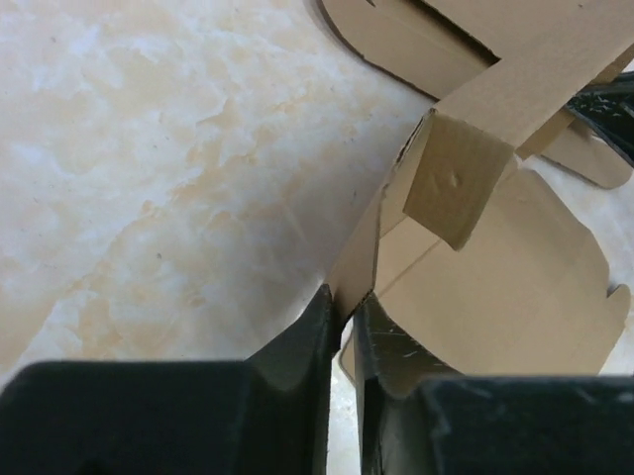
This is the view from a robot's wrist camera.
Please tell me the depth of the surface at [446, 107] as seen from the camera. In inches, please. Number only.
5.1
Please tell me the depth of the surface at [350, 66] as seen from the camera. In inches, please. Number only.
11.9
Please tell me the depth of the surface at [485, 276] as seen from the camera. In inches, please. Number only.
11.3
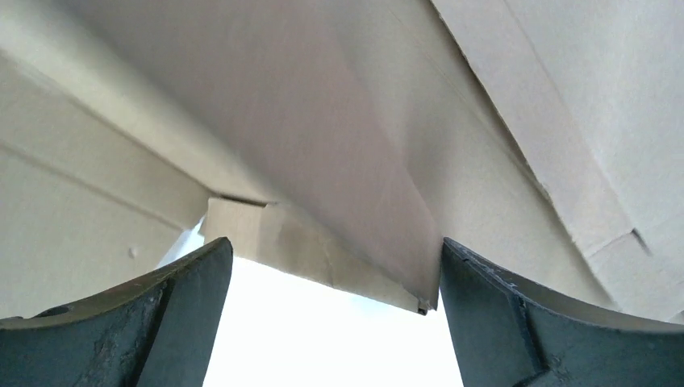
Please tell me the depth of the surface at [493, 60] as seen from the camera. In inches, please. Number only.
6.6
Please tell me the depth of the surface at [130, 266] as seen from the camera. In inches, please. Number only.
6.8
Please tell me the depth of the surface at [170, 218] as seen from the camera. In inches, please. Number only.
7.0
